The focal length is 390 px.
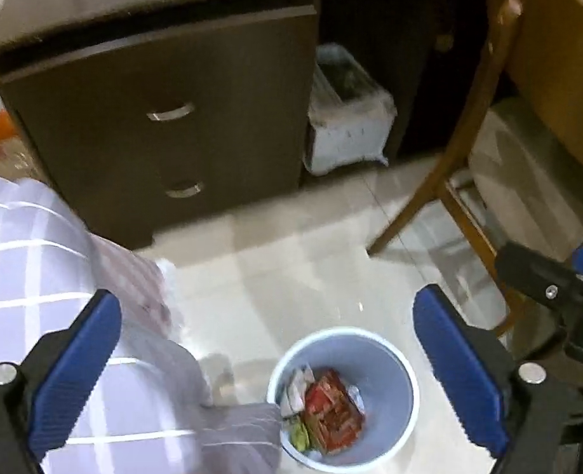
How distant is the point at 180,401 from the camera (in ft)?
0.58

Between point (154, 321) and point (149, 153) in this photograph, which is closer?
point (154, 321)

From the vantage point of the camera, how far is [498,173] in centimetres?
64.0

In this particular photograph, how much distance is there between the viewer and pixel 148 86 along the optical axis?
1.923 ft

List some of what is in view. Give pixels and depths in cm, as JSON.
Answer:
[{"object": "wooden chair", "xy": [574, 90], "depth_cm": 35.8}, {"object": "pale blue bin", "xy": [380, 354], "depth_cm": 64.6}, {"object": "light tiled floor", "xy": [301, 263], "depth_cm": 98.8}, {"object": "dark drawer cabinet", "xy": [160, 117], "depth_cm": 65.9}]

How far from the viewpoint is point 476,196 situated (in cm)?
77.6

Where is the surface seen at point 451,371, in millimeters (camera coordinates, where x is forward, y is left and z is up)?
(89, -40, -35)

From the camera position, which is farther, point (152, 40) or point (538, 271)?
point (152, 40)

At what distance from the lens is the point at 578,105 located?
0.36 meters

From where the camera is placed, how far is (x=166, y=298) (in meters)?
0.54

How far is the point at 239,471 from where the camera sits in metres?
0.16

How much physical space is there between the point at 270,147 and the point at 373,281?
42.3 cm

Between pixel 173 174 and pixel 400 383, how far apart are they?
61.9 centimetres

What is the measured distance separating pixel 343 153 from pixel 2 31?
0.85 metres

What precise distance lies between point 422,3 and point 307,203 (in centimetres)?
60.7

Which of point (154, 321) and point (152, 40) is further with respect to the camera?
point (152, 40)

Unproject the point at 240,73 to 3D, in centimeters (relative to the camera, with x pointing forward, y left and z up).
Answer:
(64.1, 8.9, 28.7)

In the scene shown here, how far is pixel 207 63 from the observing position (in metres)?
0.59
